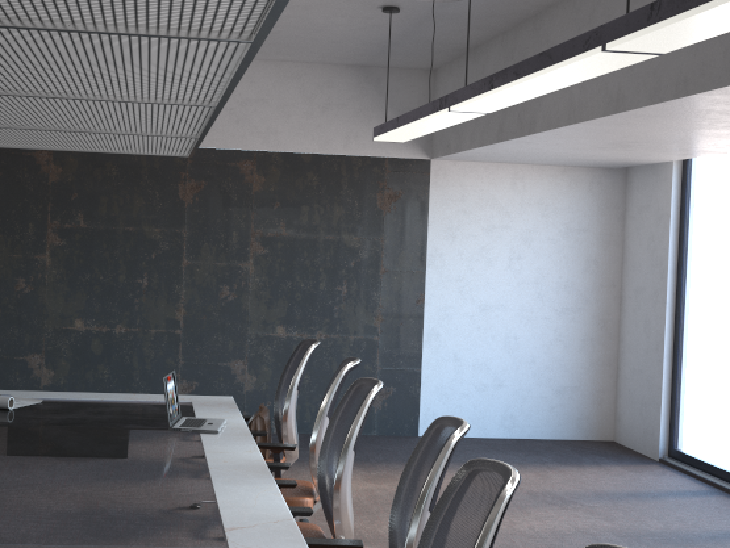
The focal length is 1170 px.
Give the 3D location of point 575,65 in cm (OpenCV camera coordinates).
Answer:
(75, -75, 426)

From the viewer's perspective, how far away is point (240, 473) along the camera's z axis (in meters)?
5.05

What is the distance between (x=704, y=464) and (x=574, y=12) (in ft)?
13.6

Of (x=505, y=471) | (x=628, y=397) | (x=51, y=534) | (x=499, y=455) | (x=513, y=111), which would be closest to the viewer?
(x=505, y=471)

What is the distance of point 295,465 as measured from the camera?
29.8ft

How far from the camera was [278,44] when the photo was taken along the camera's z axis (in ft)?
31.1

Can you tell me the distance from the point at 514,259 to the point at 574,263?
57cm

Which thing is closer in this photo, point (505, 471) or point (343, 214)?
point (505, 471)

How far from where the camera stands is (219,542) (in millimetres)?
3929

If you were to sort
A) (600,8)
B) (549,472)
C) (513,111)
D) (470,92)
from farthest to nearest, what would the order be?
(549,472) → (513,111) → (600,8) → (470,92)

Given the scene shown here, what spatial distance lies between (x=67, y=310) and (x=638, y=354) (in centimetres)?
510

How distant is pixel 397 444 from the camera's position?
33.7 ft

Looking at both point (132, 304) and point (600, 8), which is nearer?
point (600, 8)

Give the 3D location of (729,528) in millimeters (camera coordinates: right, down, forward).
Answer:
(2367, 1663, 7827)

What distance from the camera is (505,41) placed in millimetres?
8594

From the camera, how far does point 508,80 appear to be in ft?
16.2

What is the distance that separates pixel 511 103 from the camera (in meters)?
5.46

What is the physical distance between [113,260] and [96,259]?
15 centimetres

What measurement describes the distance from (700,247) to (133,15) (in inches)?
304

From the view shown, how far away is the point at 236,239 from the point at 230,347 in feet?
3.18

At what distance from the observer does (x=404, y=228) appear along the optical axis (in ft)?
35.0

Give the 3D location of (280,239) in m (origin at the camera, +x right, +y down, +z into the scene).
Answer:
(-0.76, -0.31, 10.48)

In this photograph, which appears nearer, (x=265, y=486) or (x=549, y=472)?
(x=265, y=486)
